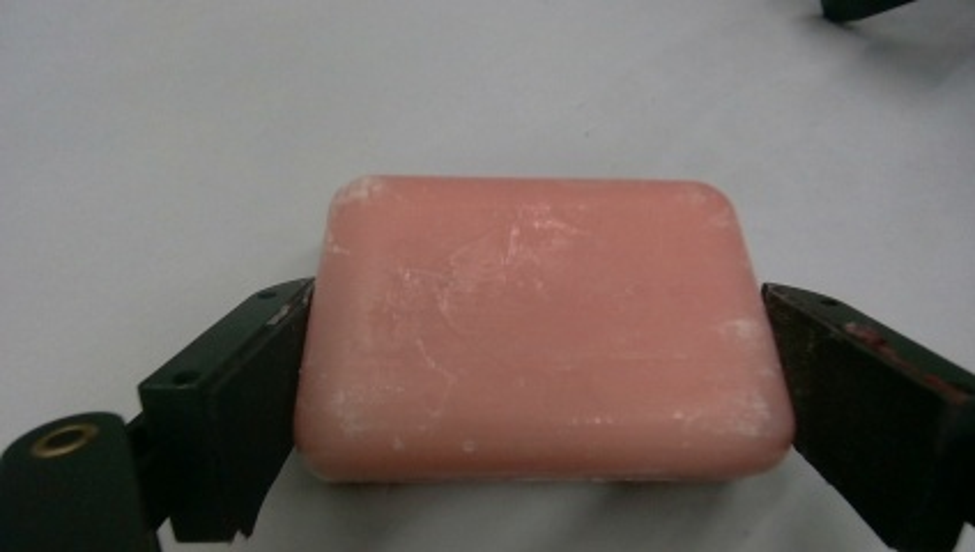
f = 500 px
The real-world width of the pink soap bar seen at (x=539, y=346) is close to 1.9 inches.
The physical length of the pink soap bar seen at (x=539, y=346) comes to roughly 2.8 inches.
Seen from the camera, the pink soap bar seen at (x=539, y=346) lies at a depth of 2.9 inches.
